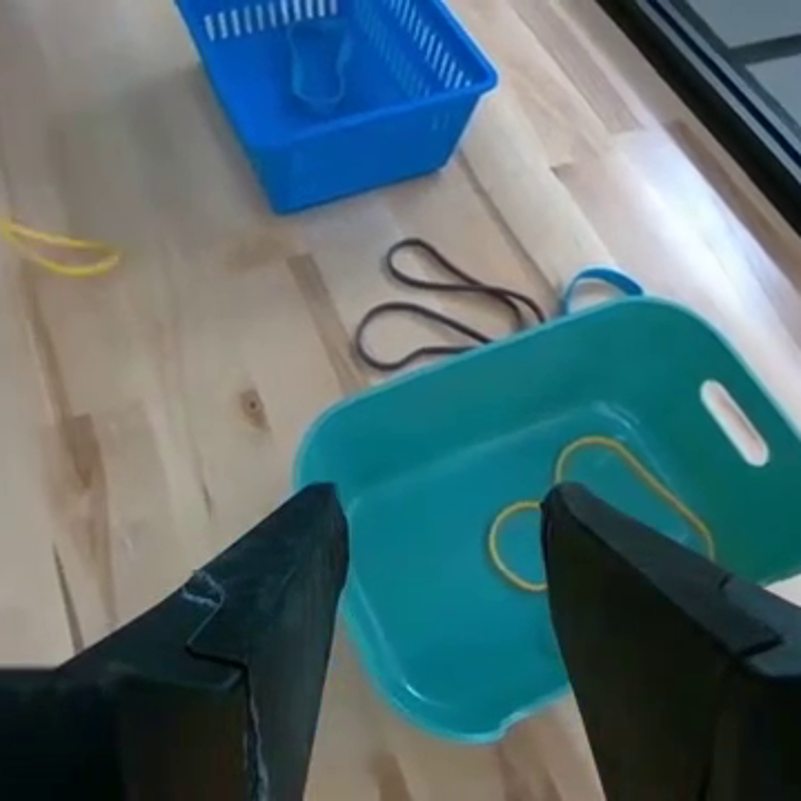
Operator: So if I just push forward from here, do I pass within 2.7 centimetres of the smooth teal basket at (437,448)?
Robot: No.
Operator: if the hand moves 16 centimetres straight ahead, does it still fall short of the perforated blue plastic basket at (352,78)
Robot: Yes.
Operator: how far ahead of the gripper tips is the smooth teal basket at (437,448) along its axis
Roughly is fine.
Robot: Approx. 15 centimetres.
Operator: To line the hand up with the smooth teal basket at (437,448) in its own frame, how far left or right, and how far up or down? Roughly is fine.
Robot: Right by 1 centimetre; down by 6 centimetres.
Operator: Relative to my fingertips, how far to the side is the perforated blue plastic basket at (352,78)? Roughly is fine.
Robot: Left by 3 centimetres.
